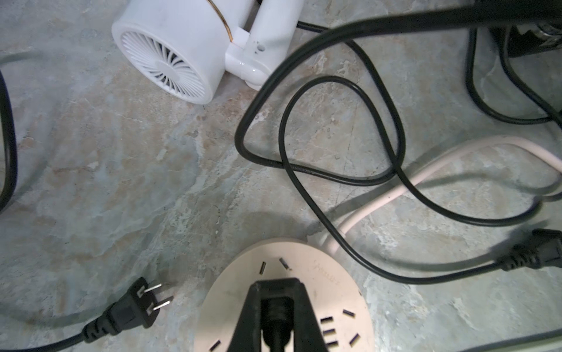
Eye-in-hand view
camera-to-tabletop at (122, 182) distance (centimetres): 16
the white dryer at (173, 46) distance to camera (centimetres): 11
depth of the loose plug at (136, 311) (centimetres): 12
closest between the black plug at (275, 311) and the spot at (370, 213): black plug at (275, 311)
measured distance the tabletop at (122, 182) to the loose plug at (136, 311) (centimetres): 9
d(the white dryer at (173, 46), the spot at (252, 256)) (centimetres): 12
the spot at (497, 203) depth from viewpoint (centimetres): 17
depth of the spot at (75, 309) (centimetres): 14
